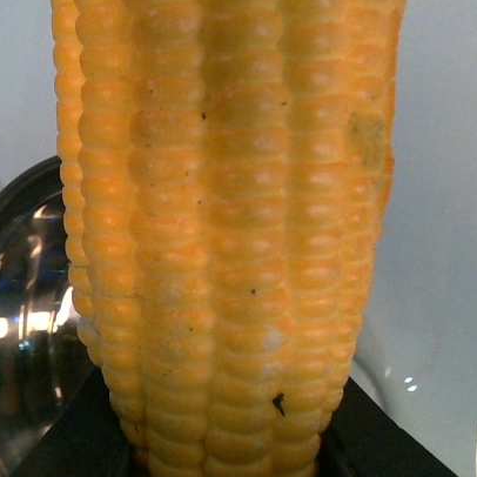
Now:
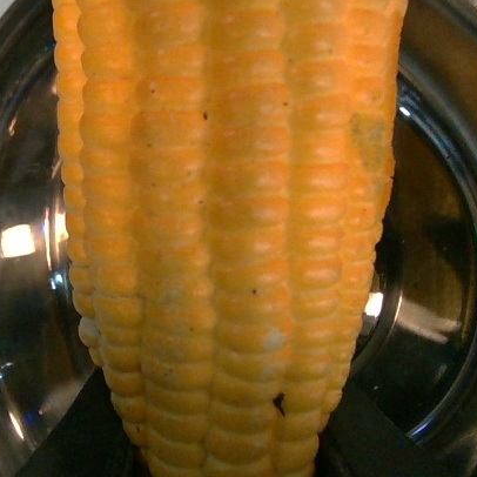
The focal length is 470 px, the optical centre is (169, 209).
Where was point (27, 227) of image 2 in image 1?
[4, 319]
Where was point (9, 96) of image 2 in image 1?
[5, 234]
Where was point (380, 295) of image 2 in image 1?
hidden
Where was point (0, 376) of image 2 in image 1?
out of view
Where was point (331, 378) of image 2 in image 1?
on the gripper
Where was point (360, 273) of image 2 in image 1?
on the gripper
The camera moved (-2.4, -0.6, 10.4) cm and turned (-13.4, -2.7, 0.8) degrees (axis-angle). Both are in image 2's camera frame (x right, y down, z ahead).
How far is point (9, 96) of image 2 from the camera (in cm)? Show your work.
In image 1: (5, 234)
Lens distortion: small
With the camera's turn undone = (5, 234) rotated by (13.4, 2.7, -0.8) degrees = (27, 126)
Disparity in y = 126 - 96 = 30 px
Pixels from centre = 126 - 209 = -83 px
Depth = (focal length * move down - pixels from centre * move ahead) / disparity = (470 * (-0.6) - (-83) * 10.4) / 30 = (-282 - (-863.2)) / 30 = 581.2 / 30 = 19.4 cm
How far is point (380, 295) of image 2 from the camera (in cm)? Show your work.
In image 1: hidden, so can't triangulate
Depth by eye ~ 20.8 cm
